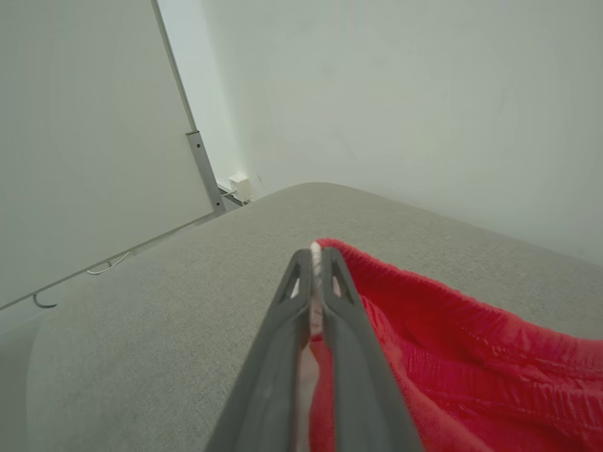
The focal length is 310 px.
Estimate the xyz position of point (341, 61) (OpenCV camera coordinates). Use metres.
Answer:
(0.081, -0.330, 0.628)

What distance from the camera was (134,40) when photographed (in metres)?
0.811

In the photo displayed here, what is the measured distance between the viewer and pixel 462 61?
17.52 inches

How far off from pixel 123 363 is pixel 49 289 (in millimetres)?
832

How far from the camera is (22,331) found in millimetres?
892

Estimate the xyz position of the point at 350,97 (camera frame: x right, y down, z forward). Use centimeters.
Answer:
(10.1, -26.5, 64.2)

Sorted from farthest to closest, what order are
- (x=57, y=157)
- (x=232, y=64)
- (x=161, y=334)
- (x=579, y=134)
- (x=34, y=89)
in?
(x=232, y=64) > (x=57, y=157) > (x=34, y=89) > (x=579, y=134) > (x=161, y=334)

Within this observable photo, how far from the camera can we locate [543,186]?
0.411 m

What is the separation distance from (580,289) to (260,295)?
0.977 feet

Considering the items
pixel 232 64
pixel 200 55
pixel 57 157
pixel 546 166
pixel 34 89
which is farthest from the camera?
pixel 200 55

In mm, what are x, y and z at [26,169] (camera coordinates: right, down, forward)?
(-698, -142, 817)

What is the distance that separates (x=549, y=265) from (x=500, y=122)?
25.4 centimetres

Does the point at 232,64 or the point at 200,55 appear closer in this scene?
the point at 232,64

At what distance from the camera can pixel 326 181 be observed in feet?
2.655

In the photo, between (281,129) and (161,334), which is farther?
(281,129)

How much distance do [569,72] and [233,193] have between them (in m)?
1.084

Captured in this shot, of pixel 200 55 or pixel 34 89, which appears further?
pixel 200 55

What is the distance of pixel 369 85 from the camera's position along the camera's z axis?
0.592 m

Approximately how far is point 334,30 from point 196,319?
0.590 m

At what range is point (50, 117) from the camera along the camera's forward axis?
82.0 cm

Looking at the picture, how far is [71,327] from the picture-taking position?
0.377 m

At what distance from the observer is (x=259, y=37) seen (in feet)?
2.665

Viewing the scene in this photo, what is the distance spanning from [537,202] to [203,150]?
3.099ft
